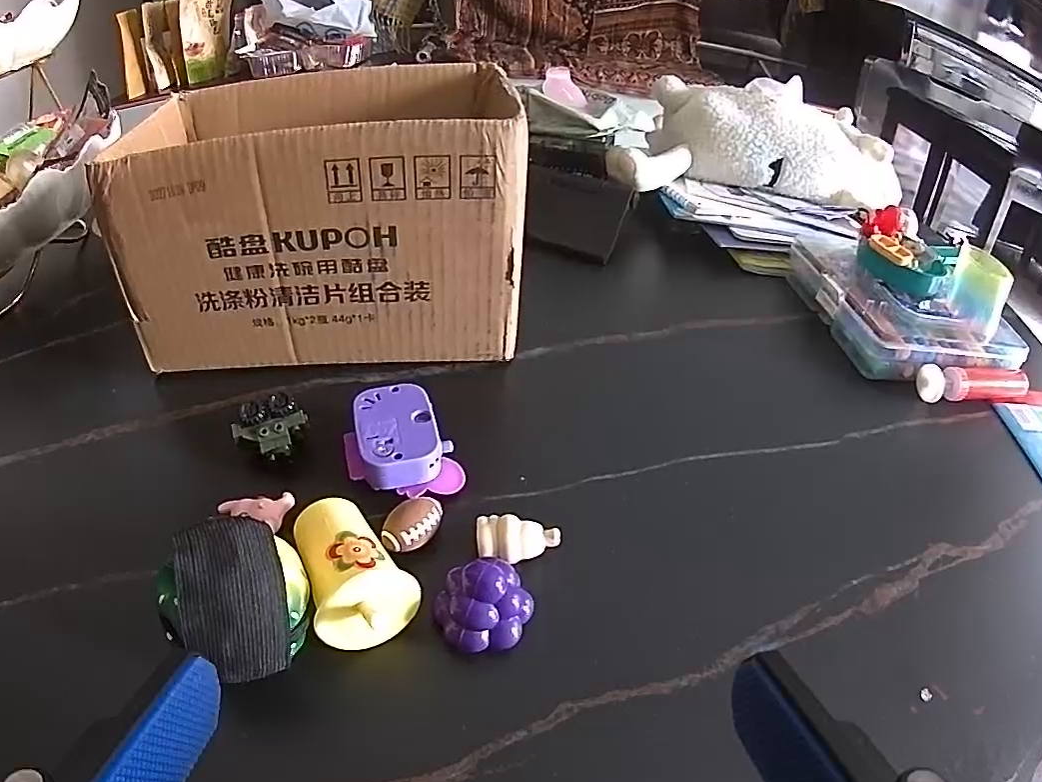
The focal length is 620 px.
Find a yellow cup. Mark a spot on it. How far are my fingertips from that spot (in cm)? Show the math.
Where the fingertips would meet: pixel (482, 638), depth ≈ 12.9 cm
Yellow cup: pixel (359, 583), depth ≈ 21.8 cm
Forward = object depth − fingertip depth = 21.8 − 12.9 = 8.9 cm
Right of the fingertips ≈ -4.4 cm
Down from the fingertips ≈ 0.5 cm
Straight-line distance = √(forward² + right² + down²) = √(8.9² + (-4.4)² + 0.5²) = 9.9 cm
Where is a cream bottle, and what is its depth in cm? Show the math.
Pixel: (514, 536)
Edge pixels: (476, 539), (559, 539)
Size in pixels = 559 − 476 = 83 px
Real size ≈ 3.7 cm
Depth = focal length × real size / size in pixels = 620 × 3.7 / 83 = 27.6 cm
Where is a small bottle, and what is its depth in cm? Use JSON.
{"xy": [973, 382], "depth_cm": 34.4}
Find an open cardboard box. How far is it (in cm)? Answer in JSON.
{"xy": [324, 219], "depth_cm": 28.8}
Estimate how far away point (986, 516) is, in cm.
28.4
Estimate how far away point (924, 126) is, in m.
1.334
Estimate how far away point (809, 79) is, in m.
1.292
